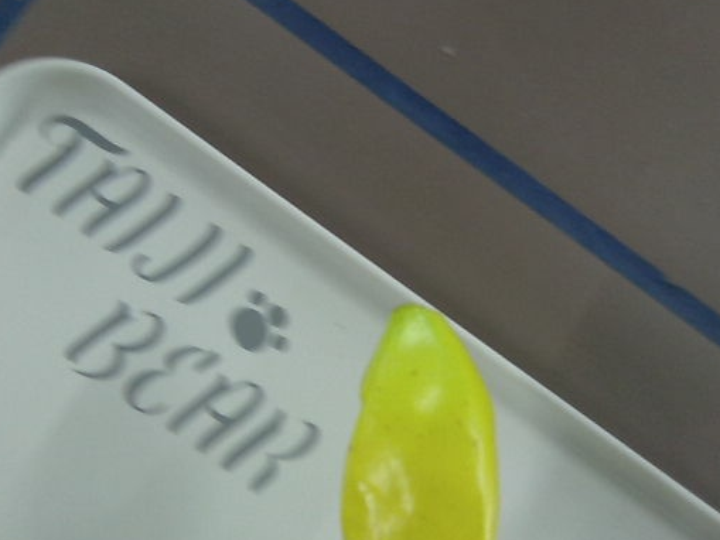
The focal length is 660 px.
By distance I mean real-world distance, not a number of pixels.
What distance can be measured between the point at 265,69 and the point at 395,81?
0.150 feet

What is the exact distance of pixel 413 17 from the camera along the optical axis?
0.772ft

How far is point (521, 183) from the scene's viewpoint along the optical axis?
23.3cm

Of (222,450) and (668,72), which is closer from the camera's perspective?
(222,450)

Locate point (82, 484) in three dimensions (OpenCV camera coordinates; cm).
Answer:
(-9.0, 7.0, 21.4)

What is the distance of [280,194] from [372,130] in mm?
39

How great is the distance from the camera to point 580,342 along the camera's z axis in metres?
0.23

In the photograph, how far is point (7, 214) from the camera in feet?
0.72

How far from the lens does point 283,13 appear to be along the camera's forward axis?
23.3 centimetres

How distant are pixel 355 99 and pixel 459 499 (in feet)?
0.48

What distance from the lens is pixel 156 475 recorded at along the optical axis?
21.6 centimetres

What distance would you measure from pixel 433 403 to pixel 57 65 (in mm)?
171

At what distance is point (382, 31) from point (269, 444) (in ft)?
0.49

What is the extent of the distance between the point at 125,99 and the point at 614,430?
0.658ft

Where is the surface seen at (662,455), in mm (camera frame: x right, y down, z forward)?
(105, 65, 226)

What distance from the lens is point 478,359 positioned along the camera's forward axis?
8.66 inches

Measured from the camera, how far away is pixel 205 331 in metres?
0.22

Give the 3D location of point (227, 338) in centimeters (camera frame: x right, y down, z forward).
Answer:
(-4.4, 2.3, 22.1)

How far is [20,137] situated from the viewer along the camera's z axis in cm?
21.9
